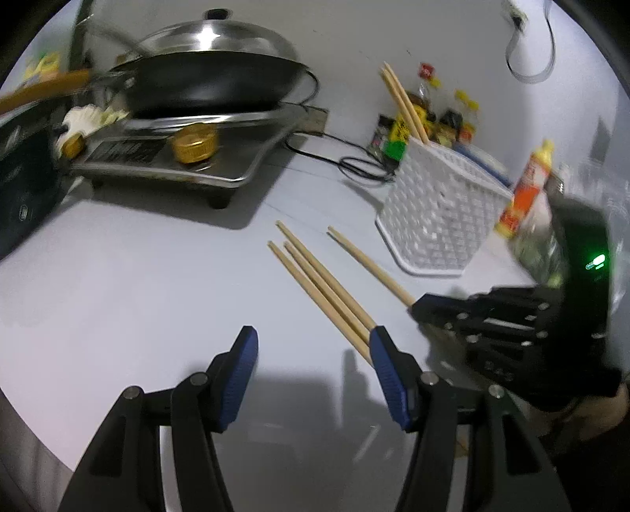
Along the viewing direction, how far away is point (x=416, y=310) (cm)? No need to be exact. 19 centimetres
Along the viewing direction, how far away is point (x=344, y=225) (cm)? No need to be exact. 27 centimetres
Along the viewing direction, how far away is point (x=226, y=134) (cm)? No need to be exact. 21 centimetres
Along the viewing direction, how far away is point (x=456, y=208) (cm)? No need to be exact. 18 centimetres
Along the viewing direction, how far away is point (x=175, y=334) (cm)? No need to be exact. 14 centimetres
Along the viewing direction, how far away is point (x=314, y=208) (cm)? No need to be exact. 29 centimetres
